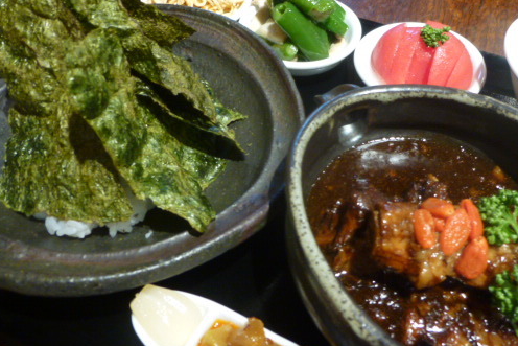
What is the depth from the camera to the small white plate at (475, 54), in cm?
34.9
